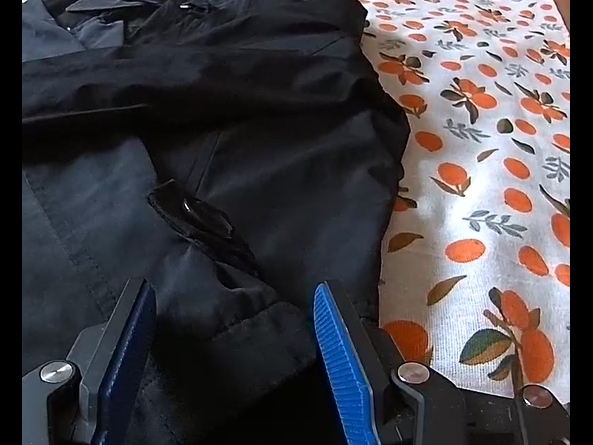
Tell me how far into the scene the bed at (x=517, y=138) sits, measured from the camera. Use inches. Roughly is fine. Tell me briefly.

Roughly 12 inches from the viewpoint.

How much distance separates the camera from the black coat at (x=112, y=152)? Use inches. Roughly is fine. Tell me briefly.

It's about 8 inches away.

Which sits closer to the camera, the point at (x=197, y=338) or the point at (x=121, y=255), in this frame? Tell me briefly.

The point at (x=197, y=338) is nearer.

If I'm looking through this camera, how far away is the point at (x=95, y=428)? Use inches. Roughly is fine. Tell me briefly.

I'd estimate 3 inches.

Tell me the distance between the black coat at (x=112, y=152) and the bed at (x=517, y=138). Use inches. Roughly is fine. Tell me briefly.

That's roughly 11 inches.

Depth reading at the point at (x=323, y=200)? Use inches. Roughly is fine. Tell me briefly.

8 inches.

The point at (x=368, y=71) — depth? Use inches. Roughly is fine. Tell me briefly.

Looks like 11 inches.

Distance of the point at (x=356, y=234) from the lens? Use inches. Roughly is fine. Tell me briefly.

I'd say 8 inches.

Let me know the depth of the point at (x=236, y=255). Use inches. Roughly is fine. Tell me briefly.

Maybe 6 inches.

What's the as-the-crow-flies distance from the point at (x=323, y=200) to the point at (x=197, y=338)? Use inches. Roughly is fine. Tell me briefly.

4 inches or so.

